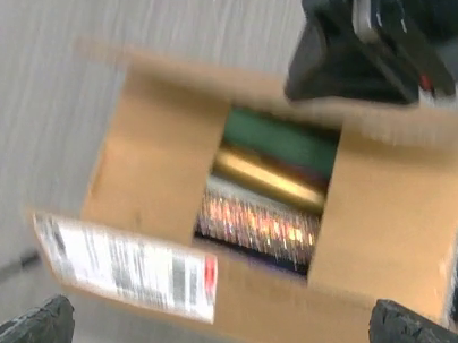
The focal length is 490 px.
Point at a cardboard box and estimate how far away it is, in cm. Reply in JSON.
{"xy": [384, 255], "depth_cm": 36.0}
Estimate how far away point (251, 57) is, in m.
0.538
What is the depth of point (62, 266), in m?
0.361
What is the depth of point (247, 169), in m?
0.439
